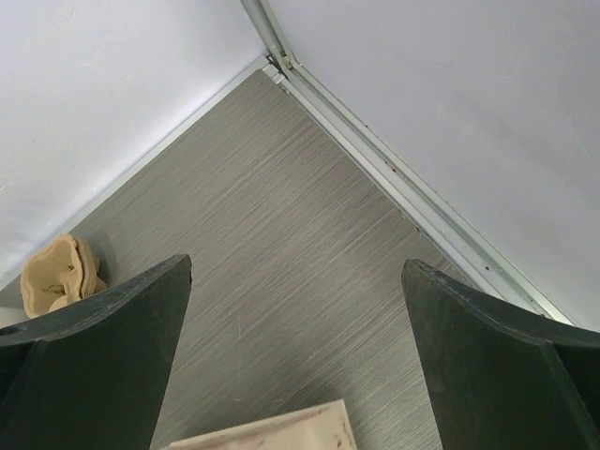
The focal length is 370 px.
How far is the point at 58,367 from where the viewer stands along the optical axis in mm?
70

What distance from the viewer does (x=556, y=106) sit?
7.40 inches

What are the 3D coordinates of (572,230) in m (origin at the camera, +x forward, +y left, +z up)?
(0.255, -0.190, -0.004)

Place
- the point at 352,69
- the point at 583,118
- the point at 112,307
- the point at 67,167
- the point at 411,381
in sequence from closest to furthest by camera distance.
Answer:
the point at 112,307, the point at 583,118, the point at 411,381, the point at 352,69, the point at 67,167

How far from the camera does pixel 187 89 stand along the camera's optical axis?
1.905ft

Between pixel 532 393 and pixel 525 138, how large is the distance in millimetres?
206

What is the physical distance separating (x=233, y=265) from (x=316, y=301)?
12.2cm

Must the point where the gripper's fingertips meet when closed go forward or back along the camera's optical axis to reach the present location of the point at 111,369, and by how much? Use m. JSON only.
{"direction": "back", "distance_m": 0.060}

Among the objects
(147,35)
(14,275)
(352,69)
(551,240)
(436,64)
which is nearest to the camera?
(436,64)

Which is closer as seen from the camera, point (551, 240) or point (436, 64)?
point (436, 64)

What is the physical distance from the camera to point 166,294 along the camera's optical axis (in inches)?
4.93

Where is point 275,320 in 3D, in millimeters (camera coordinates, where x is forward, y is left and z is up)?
(436, 31, -114)

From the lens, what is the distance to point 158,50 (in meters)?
0.513

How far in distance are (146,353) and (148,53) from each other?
515 millimetres

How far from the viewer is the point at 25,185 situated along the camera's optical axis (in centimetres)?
54.5

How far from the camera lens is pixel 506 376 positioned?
0.075 meters

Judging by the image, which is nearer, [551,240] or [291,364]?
[551,240]

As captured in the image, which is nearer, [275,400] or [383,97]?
[383,97]

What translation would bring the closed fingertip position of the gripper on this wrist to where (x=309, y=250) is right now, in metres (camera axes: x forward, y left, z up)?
(0.301, -0.013, -0.014)

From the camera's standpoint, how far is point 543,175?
0.785ft

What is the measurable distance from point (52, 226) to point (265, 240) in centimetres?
40.0

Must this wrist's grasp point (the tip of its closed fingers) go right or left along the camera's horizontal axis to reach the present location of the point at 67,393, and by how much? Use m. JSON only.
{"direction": "left", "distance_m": 0.044}

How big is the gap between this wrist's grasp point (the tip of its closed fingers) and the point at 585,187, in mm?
185

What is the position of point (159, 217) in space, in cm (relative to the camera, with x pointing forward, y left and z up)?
(54.5, 21.1, 1.0)

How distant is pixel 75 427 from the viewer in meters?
0.076

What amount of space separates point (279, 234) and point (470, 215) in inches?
8.86

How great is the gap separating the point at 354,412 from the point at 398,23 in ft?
1.168
